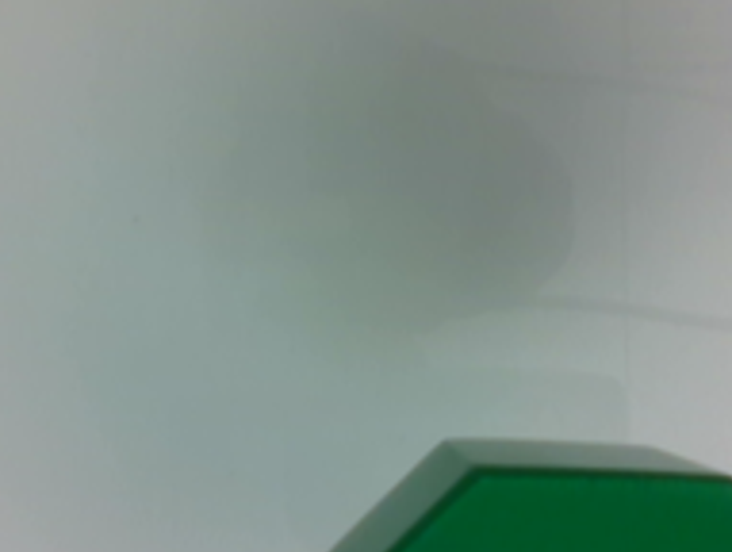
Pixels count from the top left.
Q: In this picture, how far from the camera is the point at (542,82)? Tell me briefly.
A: Depth: 23.7 centimetres.
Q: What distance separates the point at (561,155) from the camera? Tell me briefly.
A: 23.7 centimetres.
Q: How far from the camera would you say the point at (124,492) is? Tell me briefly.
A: The point at (124,492) sits about 23.0 centimetres away.
